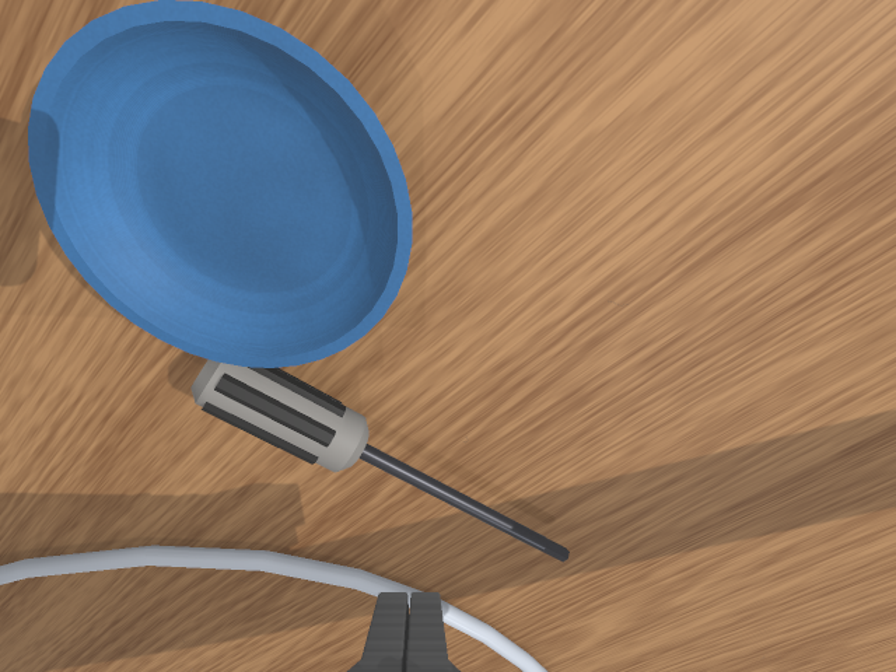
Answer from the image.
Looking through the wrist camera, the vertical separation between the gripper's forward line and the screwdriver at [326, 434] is 2.8 centimetres up.
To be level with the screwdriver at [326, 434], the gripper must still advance 3.3 centimetres.
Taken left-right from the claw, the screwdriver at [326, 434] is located 2.3 centimetres to the left.
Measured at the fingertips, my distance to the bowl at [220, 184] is 10.9 centimetres.
